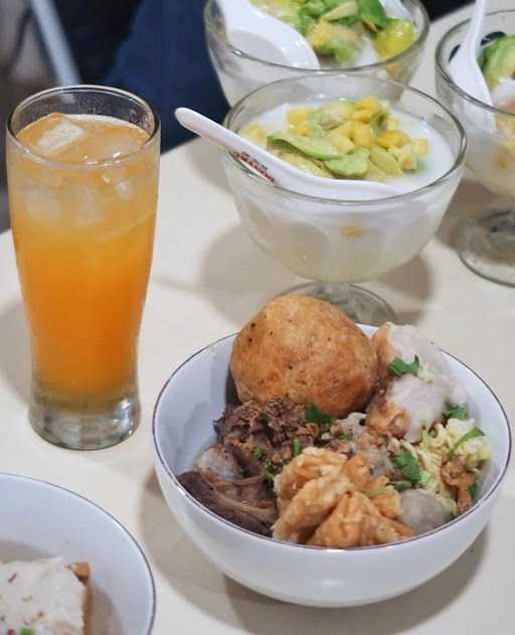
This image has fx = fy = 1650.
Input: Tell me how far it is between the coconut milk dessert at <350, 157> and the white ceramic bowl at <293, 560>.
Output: The actual distance between the coconut milk dessert at <350, 157> and the white ceramic bowl at <293, 560> is close to 24.7 centimeters.
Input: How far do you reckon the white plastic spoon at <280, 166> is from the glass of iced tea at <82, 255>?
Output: The glass of iced tea at <82, 255> lies at a distance from the white plastic spoon at <280, 166> of about 12.1 centimeters.
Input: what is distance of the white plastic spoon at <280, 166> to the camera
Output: The distance from the camera to the white plastic spoon at <280, 166> is 79.4 centimeters.
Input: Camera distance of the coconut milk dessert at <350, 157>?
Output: The depth of the coconut milk dessert at <350, 157> is 81.7 centimeters.
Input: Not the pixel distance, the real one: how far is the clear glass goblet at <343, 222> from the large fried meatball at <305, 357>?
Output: Going straight from the clear glass goblet at <343, 222> to the large fried meatball at <305, 357> covers 9.0 centimeters.
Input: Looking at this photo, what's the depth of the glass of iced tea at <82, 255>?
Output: The scene depth at the glass of iced tea at <82, 255> is 72.4 centimeters.
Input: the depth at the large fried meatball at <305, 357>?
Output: From the lens, the large fried meatball at <305, 357> is about 72.9 centimeters away.
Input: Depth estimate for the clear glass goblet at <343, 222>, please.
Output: The estimated depth of the clear glass goblet at <343, 222> from the camera is 78.9 centimeters.
